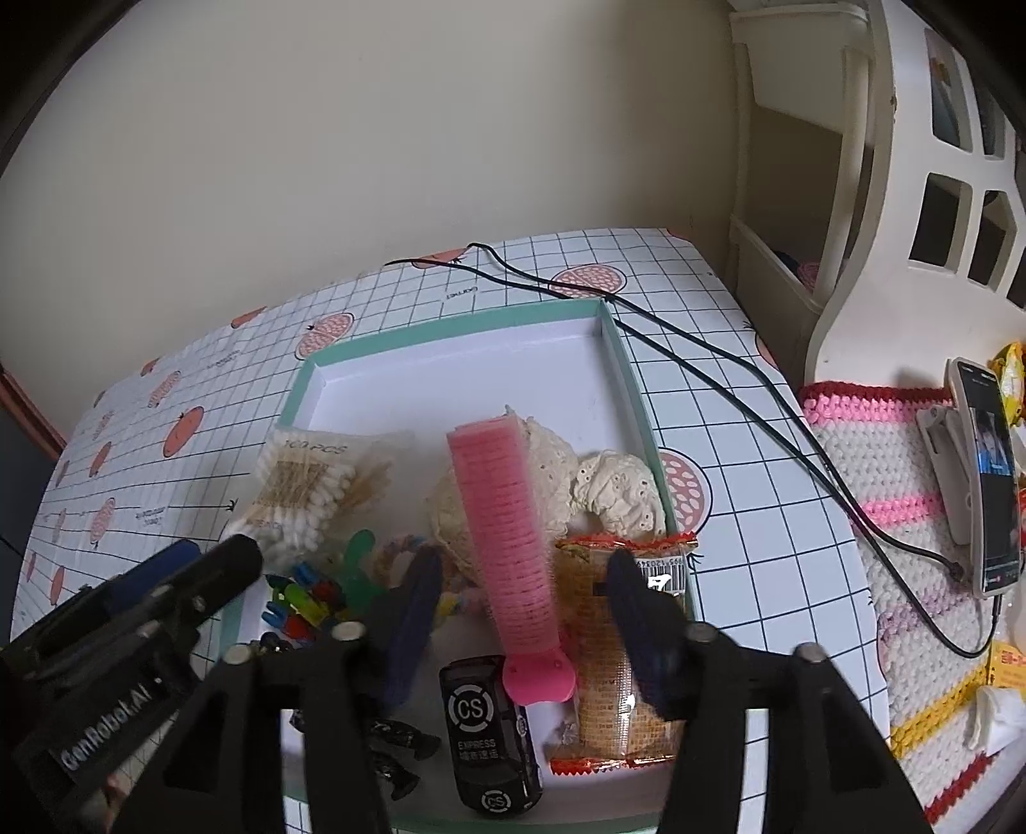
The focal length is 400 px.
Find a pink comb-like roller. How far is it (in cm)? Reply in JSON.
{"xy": [489, 455], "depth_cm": 11.3}
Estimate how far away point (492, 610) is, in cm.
12.7
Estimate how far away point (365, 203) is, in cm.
37.7
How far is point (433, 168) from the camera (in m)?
0.353
